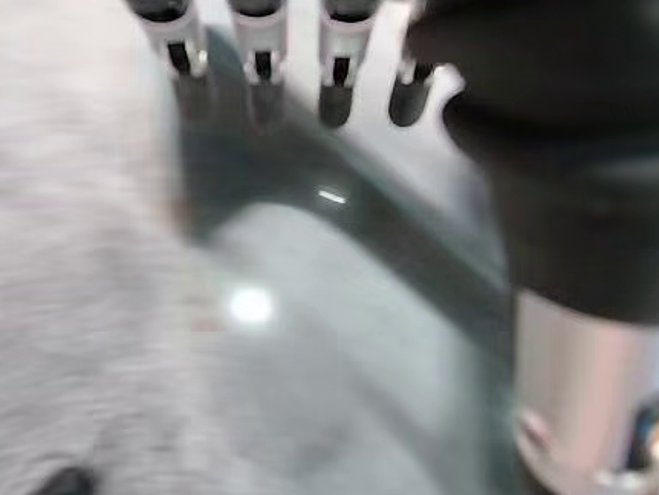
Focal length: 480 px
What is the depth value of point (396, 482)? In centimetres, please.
Estimated at 66.4 cm.

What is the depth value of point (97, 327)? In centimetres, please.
It's roughly 61.5 cm from the lens.

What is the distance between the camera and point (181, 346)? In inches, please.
That's 25.4 in.

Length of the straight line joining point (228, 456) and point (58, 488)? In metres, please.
~0.193 m

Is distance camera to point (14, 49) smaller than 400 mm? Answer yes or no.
no

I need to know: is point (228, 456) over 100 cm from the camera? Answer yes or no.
no

